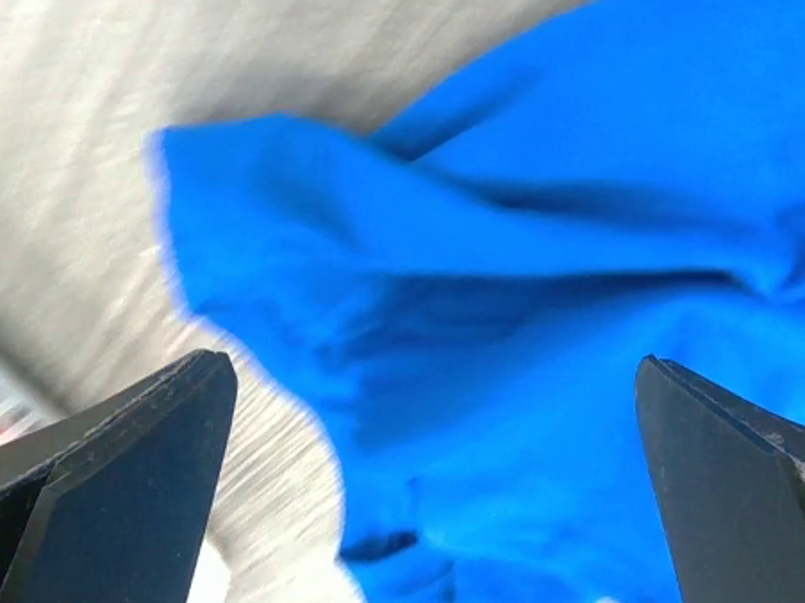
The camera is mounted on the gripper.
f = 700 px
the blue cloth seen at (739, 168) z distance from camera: 6.6 in
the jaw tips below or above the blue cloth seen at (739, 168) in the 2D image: below
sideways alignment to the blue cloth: 2.9 in right
